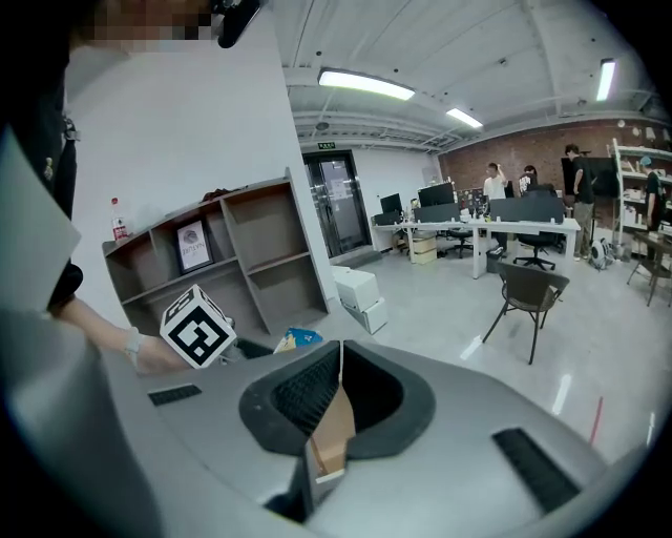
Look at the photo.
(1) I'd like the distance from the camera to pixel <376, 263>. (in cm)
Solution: 354.5 cm
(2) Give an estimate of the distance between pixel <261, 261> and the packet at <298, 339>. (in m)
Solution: 0.480 m
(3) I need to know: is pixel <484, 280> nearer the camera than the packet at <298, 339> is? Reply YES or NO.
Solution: NO
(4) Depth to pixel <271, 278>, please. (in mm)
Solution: 677 mm
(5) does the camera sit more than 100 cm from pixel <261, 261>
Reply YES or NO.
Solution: NO
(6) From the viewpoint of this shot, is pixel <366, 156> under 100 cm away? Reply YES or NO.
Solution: NO
